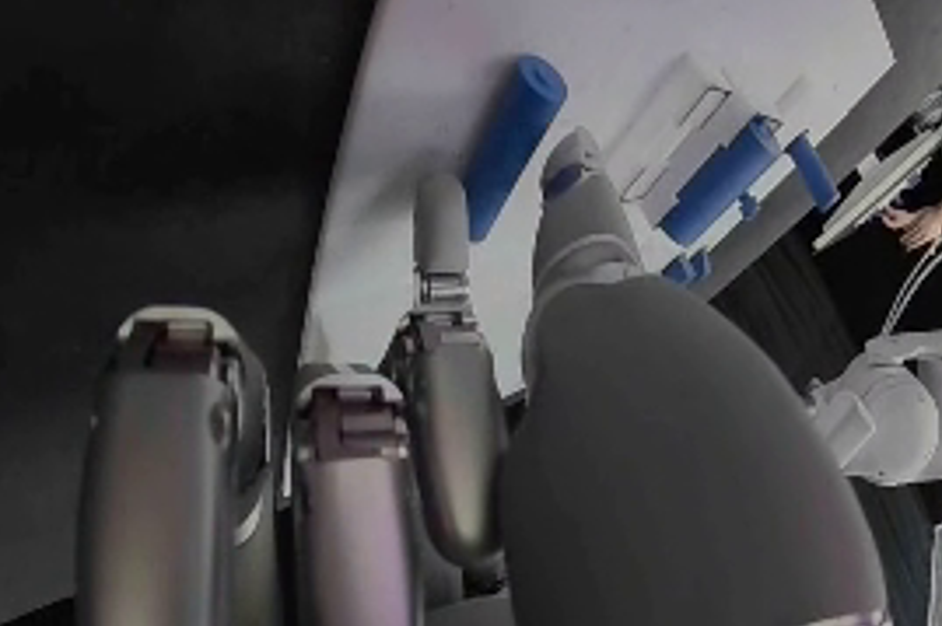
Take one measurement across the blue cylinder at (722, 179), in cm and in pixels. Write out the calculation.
True size ≈ 5.9 cm
Edge pixels: (668, 234), (772, 130)
Apparent size = √((772 - 668)² + (234 - 130)²) = 147 px
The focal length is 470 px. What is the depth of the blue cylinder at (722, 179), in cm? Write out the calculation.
Depth = focal length × true size / apparent size = 470 × 5.9 / 147 = 18.9 cm
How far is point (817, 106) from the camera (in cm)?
24.8
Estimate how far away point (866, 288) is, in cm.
217.4
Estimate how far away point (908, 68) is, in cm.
34.4
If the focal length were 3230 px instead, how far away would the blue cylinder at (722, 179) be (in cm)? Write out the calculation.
Depth = focal length × true size / apparent size = 3230 × 5.9 / 147 = 129.6 cm
